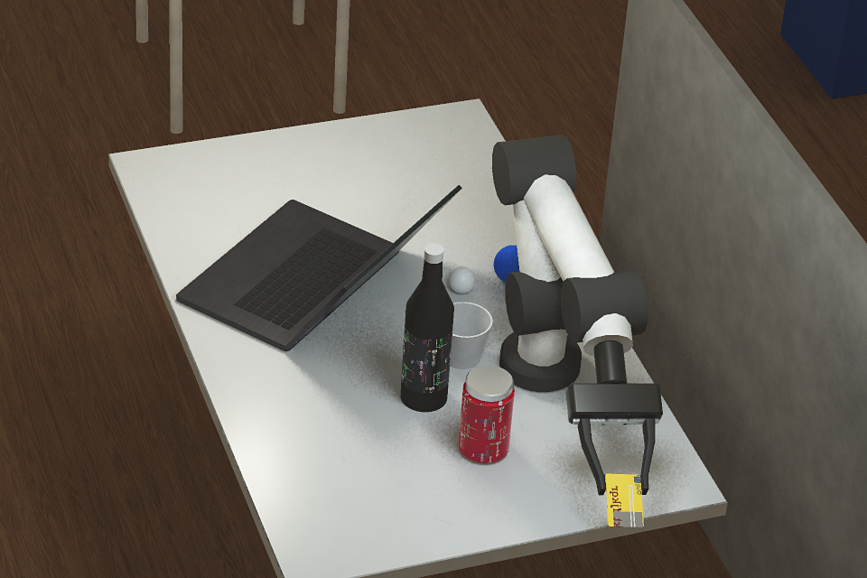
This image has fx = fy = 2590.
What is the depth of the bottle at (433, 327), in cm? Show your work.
Actual span ≈ 7.4 cm
Endpoints: (404, 325), (451, 329)
Span in the image = √((451 - 404)² + (329 - 325)²) = 47 px
Depth = focal length × actual span / span in the image = 2590 × 7.4 / 47 = 407.8 cm
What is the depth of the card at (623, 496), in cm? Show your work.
Actual span ≈ 8.3 cm
Endpoints: (622, 474), (626, 526)
Span in the image = √((626 - 622)² + (526 - 474)²) = 52 px
Depth = focal length × actual span / span in the image = 2590 × 8.3 / 52 = 413.4 cm
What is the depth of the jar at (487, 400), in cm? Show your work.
Actual span ≈ 15.7 cm
Endpoints: (481, 462), (491, 364)
Span in the image = √((491 - 481)² + (462 - 364)²) = 99 px
Depth = focal length × actual span / span in the image = 2590 × 15.7 / 99 = 410.7 cm
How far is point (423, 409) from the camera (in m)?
4.149
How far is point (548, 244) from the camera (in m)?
4.080
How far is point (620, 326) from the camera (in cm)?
399.5
